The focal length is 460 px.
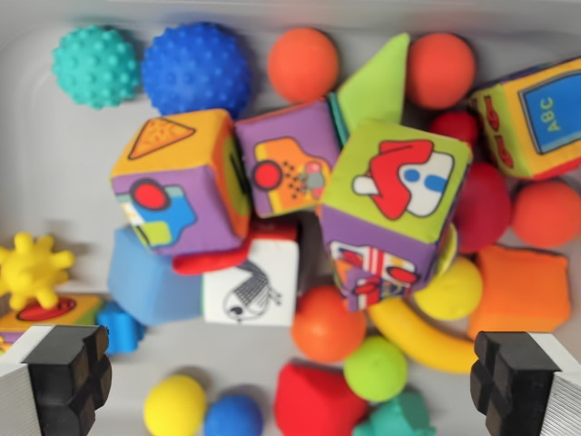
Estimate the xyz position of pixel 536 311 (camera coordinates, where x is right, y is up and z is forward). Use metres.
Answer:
(0.222, -0.084, 0.430)

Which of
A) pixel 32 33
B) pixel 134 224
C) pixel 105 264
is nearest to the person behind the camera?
pixel 134 224

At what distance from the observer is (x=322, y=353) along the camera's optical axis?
0.424 meters

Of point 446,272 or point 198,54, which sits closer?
point 198,54

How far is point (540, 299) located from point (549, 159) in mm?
145

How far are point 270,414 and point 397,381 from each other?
0.509ft

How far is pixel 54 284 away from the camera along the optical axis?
1.521 feet

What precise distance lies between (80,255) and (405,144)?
0.348 metres

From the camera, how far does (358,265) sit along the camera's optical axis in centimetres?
33.7

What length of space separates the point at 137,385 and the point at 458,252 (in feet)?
1.199

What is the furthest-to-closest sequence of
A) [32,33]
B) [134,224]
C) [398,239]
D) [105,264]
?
[105,264] → [32,33] → [134,224] → [398,239]

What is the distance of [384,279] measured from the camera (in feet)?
1.212

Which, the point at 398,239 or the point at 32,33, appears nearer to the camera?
the point at 398,239

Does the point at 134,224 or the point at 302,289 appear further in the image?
the point at 302,289

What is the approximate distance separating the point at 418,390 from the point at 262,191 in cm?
29.0

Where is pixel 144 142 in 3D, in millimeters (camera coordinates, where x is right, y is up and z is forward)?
(-112, 58, 340)

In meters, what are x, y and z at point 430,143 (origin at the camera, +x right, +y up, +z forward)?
(0.089, 0.050, 0.305)

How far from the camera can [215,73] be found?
1.168 ft

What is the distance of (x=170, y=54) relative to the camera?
0.354m

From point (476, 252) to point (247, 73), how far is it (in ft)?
0.900

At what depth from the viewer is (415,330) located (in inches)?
17.97

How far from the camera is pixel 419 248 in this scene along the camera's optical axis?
11.00 inches

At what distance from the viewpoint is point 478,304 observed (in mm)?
435
